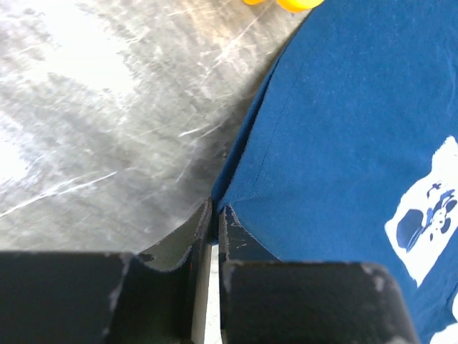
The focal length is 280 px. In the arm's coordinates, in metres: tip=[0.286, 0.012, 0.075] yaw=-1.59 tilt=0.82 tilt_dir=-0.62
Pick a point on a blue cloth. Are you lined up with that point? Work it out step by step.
Blue cloth: at (339, 172)
Spot straight below the gripper: (174, 180)
Offset right in the image ~ 0.167 m
Offset up in the image ~ -0.010 m (measured parallel to the ground, though from here the point appears above the landing spot)
Image right, in the arm's axes = (cos(yaw), sin(yaw)) = (cos(-1.59), sin(-1.59)) = (-0.019, -1.000)
Image up, in the arm's axes = (-sin(yaw), cos(yaw)) = (1.000, -0.019)
Move = offset right * image right + offset up * image up = 0.167 * (-0.019, -1.000) + (-0.010) * (1.000, -0.019) = (-0.013, -0.167) m
New position = tip + move = (0.286, 0.012) + (-0.013, -0.167) = (0.273, -0.155) m
Distance to move = sqrt((-0.013)**2 + (-0.167)**2) = 0.168 m
Lined up (within 0.02 m)? 0.168 >= 0.02, so no
